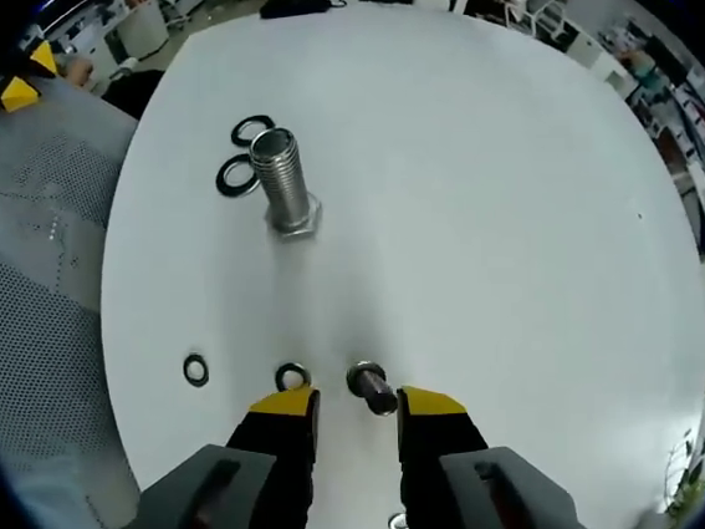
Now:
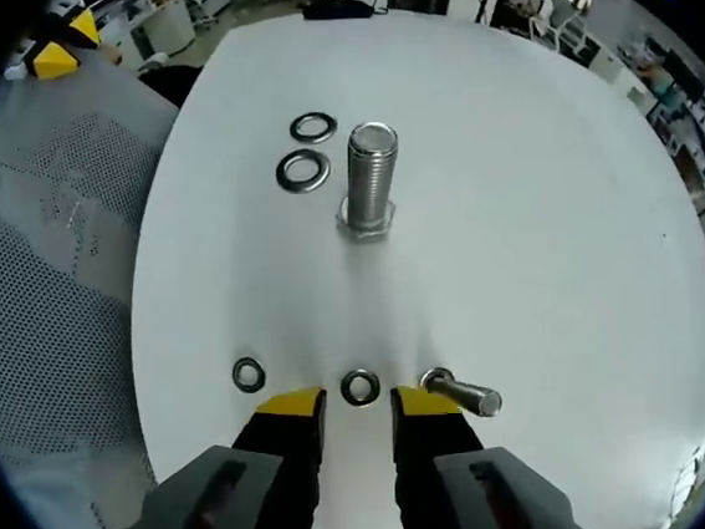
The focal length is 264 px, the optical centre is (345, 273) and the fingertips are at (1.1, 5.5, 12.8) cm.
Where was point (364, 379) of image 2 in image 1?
[295, 372]
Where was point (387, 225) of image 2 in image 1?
[312, 224]
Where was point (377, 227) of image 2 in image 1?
[300, 226]
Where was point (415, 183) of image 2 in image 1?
[362, 177]
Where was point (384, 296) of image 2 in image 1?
[314, 293]
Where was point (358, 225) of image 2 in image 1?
[284, 226]
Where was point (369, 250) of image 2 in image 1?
[296, 249]
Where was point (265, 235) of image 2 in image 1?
[205, 241]
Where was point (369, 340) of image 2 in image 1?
[302, 335]
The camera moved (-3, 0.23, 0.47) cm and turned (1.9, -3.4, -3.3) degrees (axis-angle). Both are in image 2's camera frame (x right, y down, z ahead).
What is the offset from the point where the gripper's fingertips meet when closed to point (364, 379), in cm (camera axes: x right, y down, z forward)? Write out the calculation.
Match in image 1: (295, 372)
Lens distortion: too large to triangulate
Depth ≈ 12.7 cm
Right of the camera ≈ 0.9 cm
Down from the camera ≈ 5.4 cm
From the fingertips = (right, down, depth) - fingertips = (0.9, 5.4, 12.7) - (1.1, 5.5, 12.8) = (-0.2, -0.1, -0.1) cm
Between the fingers? yes
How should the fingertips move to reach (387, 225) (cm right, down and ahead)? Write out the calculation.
Match in image 1: (312, 224)
Lens distortion: small
Without the rotation = (312, 224) rotated by (-1.9, 3.4, 3.3) degrees = (331, 232)
Shift in x = 331 - 387 = -56 px
Pixels from centre = 331 - 345 = -14 px
Depth = (focal length * move right - pixels from centre * move ahead) / shift = (264 * (-3) - (-14) * 0.47) / (-56) = (-792 - (-6.58)) / (-56) = -785.42 / (-56) = 14.0 cm
Right of the camera = (x - centre x) * depth / focal length = (387 - 345) * 14.0 / 264 = 2.2 cm
Down from the camera = (y - centre y) * depth / focal length = (225 - 273) * 14.0 / 264 = -2.5 cm
From the fingertips = (right, down, depth) - fingertips = (2.2, -2.5, 14.0) - (1.1, 5.5, 12.8) = (1.1, -8.0, 1.2) cm
Between the fingers? no
